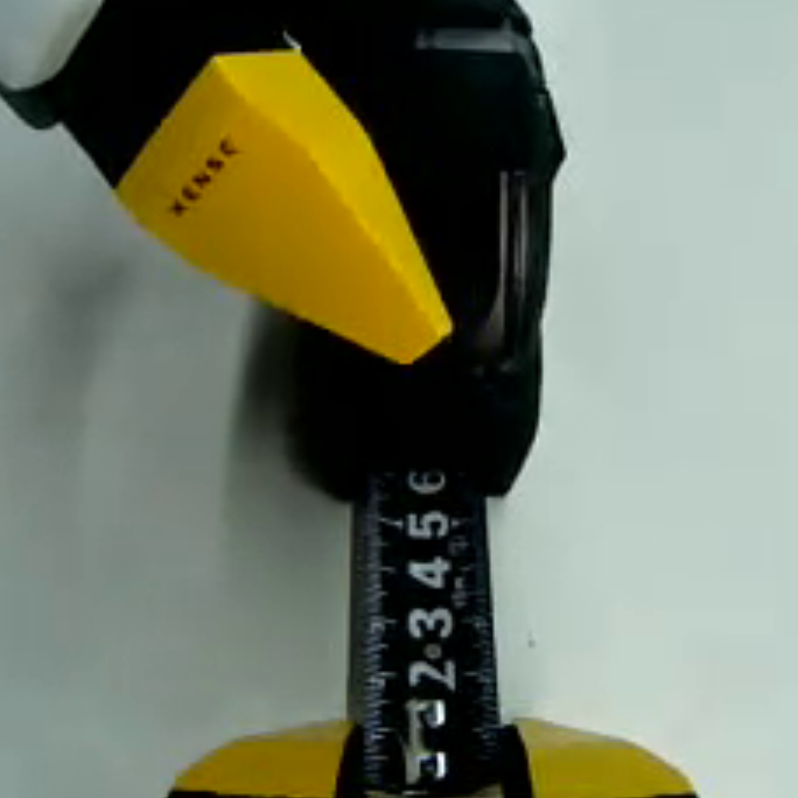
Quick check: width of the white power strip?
White power strip not visible.
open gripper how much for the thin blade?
Roughly 23 millimetres.
